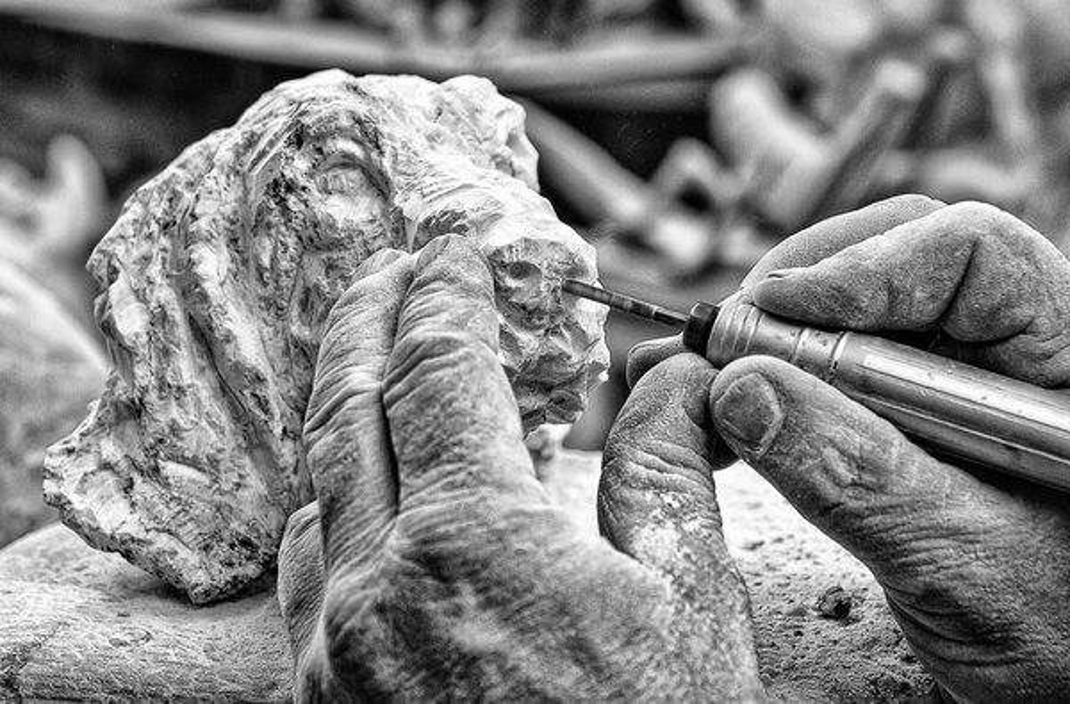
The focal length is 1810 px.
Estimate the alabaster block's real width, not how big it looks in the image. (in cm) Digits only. 12.9
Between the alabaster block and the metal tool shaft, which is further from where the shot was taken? alabaster block
